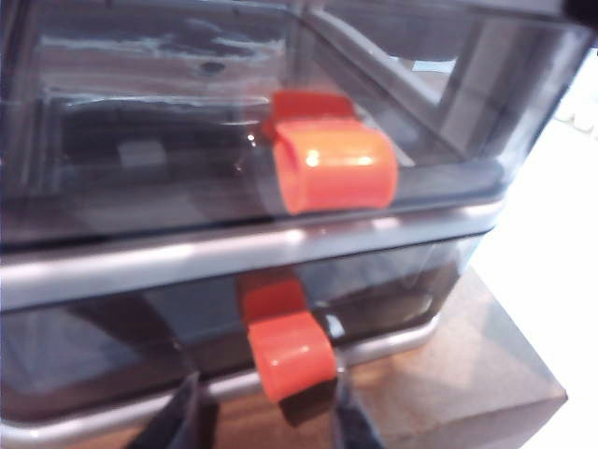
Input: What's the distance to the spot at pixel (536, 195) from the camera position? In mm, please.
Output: 433 mm or so.
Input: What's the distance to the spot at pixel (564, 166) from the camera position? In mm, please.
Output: 505 mm or so.
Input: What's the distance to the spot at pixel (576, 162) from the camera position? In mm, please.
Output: 519 mm or so.
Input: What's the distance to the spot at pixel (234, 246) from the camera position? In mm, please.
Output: 88 mm or so.
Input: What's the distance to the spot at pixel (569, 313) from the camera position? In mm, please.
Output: 301 mm or so.
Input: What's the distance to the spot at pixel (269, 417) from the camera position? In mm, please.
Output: 115 mm or so.
